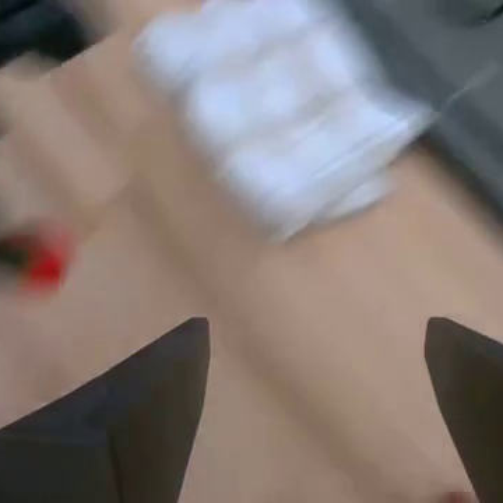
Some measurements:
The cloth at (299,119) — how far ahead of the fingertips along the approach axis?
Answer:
Around 351 millimeters forward.
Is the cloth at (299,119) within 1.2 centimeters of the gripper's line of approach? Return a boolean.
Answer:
False
